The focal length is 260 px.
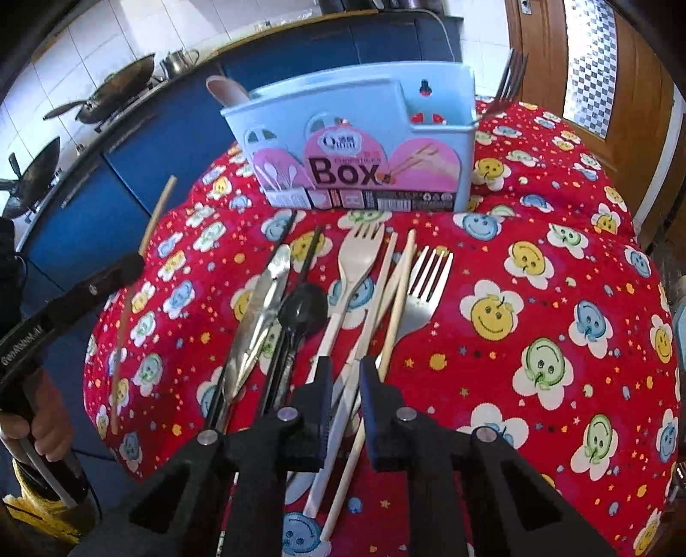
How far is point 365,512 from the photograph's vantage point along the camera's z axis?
9.6 centimetres

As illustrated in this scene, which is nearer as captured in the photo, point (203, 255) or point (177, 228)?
point (203, 255)

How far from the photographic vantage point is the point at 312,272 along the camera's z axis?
0.181 metres

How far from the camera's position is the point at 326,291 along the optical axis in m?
0.169

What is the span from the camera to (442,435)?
0.068 m

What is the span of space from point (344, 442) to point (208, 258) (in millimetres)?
197

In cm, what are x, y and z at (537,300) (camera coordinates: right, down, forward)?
(11.6, 0.1, 12.7)

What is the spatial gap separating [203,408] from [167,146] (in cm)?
68.6

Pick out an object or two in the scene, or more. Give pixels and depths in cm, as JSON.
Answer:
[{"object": "black spoon", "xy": [302, 308], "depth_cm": 15.9}, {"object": "metal fork", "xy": [424, 282], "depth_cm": 15.4}, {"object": "cream fork", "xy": [360, 253], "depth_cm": 16.9}, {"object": "box", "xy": [356, 128], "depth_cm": 14.4}, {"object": "wooden spoon", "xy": [223, 89], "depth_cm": 12.9}, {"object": "pale chopstick", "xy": [399, 295], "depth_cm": 15.0}]

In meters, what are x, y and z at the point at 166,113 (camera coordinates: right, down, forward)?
(-0.449, -0.466, 0.424)

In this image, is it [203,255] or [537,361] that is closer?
[537,361]

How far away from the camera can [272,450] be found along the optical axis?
0.061 m

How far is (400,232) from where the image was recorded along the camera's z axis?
0.180 m

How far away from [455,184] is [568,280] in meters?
0.105

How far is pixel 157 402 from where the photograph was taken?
15.6 centimetres

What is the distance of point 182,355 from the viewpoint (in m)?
0.173

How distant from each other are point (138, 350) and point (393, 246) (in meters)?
0.242
